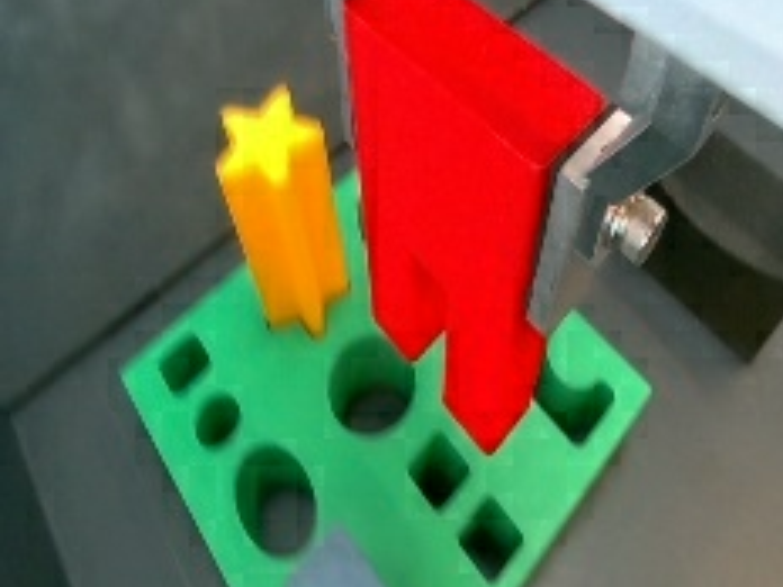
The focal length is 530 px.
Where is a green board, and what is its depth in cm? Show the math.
Position in the image: (244, 416)
Edge pixels: (167, 334), (525, 580)
Span in pixels = √((525 - 167)² + (580 - 334)²) = 434 px
Real span ≈ 24.2 cm
Depth = focal length × real span / span in pixels = 530 × 24.2 / 434 = 29.6 cm
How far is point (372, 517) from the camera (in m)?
0.28
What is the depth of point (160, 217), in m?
0.40
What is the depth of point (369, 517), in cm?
28.3
